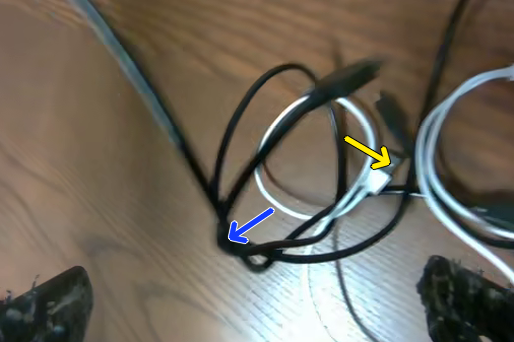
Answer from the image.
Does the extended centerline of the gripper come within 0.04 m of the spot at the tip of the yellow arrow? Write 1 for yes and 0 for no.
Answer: 0
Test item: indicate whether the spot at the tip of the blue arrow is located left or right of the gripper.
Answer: left
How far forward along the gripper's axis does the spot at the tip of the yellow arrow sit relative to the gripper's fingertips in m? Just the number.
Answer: 0.120
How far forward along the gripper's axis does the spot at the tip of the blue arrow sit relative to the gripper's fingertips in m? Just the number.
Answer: 0.149
